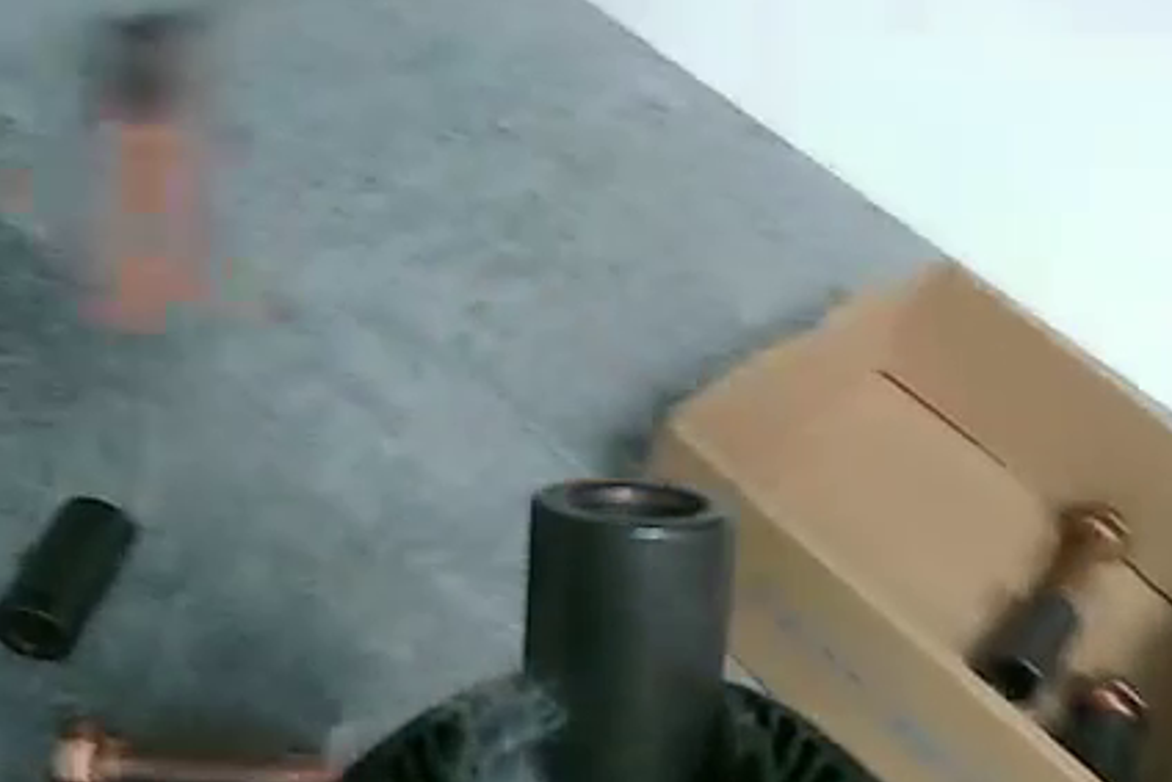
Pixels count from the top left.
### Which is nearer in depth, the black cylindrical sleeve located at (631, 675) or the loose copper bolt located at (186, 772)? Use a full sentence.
Of the black cylindrical sleeve located at (631, 675) and the loose copper bolt located at (186, 772), nearest the camera position is the black cylindrical sleeve.

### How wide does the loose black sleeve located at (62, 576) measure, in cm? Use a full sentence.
The loose black sleeve located at (62, 576) has a width of 1.9 cm.

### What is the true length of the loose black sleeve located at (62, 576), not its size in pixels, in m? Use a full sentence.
The maximum extent of the loose black sleeve located at (62, 576) is roughly 0.039 m.

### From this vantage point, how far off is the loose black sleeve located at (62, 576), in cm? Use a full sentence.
The loose black sleeve located at (62, 576) is at a depth of 27.1 cm.

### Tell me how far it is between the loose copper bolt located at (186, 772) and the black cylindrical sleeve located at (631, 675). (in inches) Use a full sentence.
As the crow flies, the loose copper bolt located at (186, 772) to the black cylindrical sleeve located at (631, 675) is 7.3 in.

